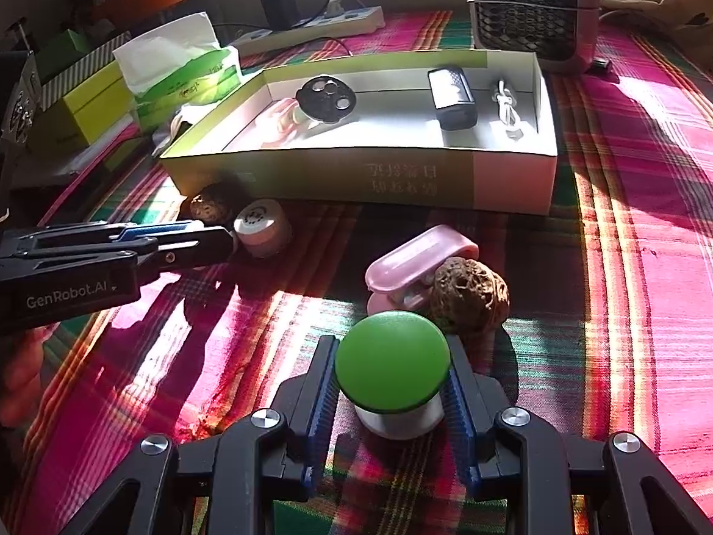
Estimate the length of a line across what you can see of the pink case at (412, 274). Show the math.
Actual size ≈ 4.7 cm
Edges: (368, 301), (470, 240)
Size in the image = sqrt((470 - 368)^2 + (301 - 240)^2) = 119 px
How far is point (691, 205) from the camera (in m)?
0.159
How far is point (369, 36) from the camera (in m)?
0.444
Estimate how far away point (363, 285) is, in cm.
16.6
